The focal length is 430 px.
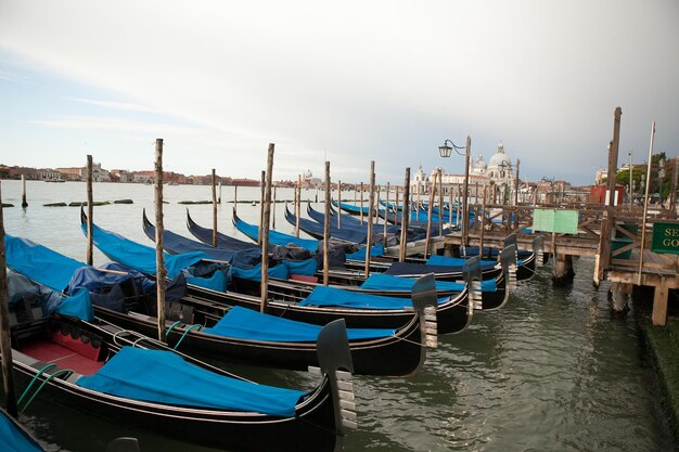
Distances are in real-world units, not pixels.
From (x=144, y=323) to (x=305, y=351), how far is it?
218 cm

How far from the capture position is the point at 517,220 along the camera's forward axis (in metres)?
11.5

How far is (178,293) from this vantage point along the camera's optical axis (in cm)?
579

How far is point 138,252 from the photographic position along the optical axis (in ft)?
27.7

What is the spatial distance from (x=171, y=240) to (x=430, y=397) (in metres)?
7.90

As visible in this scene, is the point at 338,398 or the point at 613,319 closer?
the point at 338,398

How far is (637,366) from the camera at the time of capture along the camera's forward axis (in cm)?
582

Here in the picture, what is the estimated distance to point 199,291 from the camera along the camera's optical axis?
652cm

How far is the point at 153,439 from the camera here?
3.77 meters

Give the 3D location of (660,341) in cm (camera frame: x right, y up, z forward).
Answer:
(431, -156, 574)

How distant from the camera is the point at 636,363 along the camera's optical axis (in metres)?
5.93

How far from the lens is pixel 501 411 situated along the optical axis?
4.62 m

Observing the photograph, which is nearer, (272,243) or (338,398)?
(338,398)

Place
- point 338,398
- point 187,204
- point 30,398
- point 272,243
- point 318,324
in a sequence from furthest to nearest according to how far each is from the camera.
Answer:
point 187,204, point 272,243, point 318,324, point 30,398, point 338,398

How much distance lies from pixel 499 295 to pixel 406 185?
3335 mm

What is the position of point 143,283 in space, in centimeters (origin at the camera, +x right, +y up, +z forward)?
(-272, -80, 593)

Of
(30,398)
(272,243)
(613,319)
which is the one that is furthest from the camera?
(272,243)

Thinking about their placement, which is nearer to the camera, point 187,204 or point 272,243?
point 272,243

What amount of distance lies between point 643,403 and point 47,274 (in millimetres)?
8031

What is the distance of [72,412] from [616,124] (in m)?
7.61

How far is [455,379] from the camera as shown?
5367 mm

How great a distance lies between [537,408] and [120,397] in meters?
4.21

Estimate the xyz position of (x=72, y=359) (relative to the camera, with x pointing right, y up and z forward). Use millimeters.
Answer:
(-2909, -1452, 4641)
